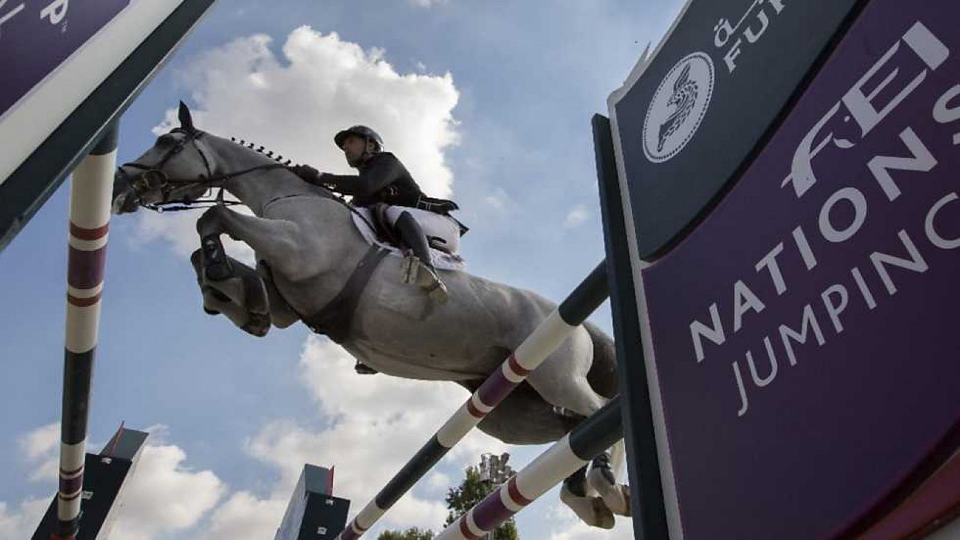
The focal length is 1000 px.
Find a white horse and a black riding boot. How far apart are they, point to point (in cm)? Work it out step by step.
White horse: pixel (378, 306), depth ≈ 381.1 cm
Black riding boot: pixel (422, 257), depth ≈ 391.0 cm
Offset across the image ≈ 24.9 cm
Depth offset = 391.0 - 381.1 = 9.9 cm
Total distance = √(offset across the image² + depth offset²) = √(24.9² + 9.9²) = 26.8 cm
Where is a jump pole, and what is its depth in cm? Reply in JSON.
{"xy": [489, 395], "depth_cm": 358.6}
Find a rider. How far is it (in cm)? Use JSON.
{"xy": [391, 195], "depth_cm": 436.6}
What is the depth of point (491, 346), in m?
3.935
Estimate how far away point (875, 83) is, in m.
1.832
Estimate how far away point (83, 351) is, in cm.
345.7
